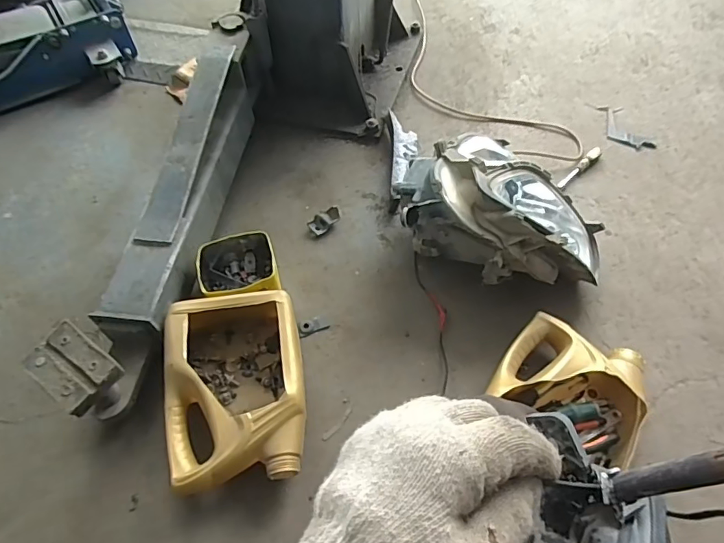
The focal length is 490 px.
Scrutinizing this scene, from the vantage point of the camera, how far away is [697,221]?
1014mm

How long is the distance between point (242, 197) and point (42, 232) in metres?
0.425

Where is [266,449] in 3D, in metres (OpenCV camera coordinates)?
(-0.137, 0.254, 0.698)

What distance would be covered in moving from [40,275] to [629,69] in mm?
1506

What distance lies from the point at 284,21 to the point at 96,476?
0.968 m

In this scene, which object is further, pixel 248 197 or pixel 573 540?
pixel 248 197

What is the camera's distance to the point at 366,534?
193 millimetres

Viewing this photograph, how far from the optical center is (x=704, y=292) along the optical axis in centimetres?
92.0

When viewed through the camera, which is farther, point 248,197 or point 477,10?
point 477,10

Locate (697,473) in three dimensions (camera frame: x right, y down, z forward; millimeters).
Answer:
(130, 78, 194)

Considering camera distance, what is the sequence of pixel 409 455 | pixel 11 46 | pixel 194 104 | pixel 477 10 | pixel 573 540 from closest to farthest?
pixel 409 455 < pixel 573 540 < pixel 194 104 < pixel 11 46 < pixel 477 10

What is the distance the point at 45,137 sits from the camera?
123.1 centimetres

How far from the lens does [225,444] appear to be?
0.686 metres

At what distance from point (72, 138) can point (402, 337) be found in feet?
3.230

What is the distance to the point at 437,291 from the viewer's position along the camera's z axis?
3.030ft

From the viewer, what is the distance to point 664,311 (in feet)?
2.940

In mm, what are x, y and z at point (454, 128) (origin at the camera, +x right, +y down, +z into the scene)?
(223, -347, 1198)

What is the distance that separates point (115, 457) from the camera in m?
0.751

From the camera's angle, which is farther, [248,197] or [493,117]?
[493,117]

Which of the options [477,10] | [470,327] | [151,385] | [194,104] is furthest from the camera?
[477,10]

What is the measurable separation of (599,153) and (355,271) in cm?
62.0

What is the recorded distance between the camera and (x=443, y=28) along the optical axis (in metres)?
1.464

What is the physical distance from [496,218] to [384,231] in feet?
0.897
